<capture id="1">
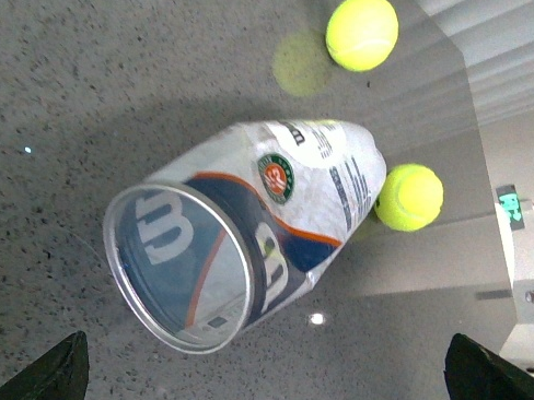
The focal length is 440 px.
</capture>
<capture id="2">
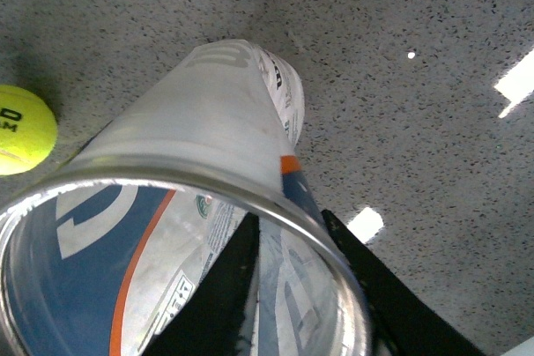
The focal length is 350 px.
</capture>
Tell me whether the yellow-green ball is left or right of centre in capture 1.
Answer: Right
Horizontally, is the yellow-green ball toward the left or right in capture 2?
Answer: Left
